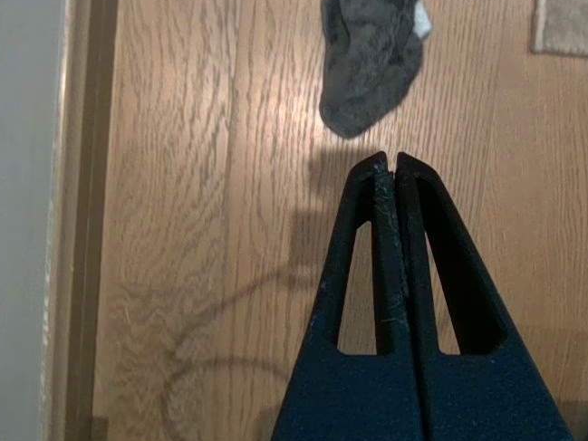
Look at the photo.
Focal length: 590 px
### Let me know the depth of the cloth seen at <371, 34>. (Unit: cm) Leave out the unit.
49.9

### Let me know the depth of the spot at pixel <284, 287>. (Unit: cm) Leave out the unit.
60.0

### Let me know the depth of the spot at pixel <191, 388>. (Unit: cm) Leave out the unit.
61.7

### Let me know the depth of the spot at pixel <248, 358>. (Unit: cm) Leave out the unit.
61.1

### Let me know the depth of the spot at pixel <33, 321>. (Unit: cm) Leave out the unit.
51.7

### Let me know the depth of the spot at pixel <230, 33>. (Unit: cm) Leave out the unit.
56.9

